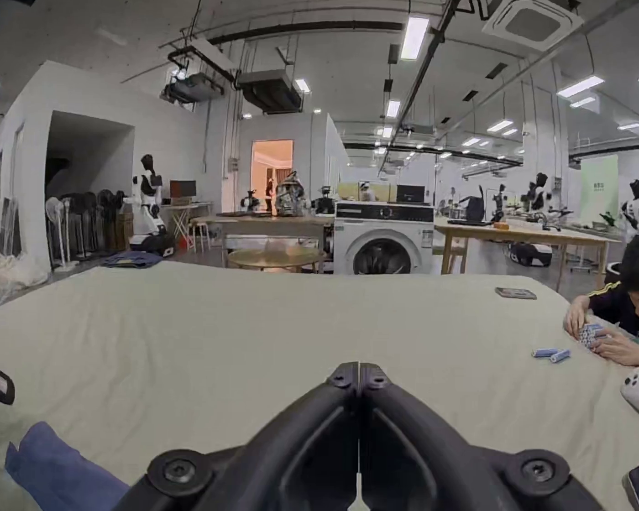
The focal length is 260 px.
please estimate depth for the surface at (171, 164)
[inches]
198 in
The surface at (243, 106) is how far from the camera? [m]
6.17 m
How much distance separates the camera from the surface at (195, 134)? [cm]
560 cm
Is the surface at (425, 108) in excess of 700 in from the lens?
no
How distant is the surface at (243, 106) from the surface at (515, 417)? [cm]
767 cm
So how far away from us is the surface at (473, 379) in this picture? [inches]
15 in
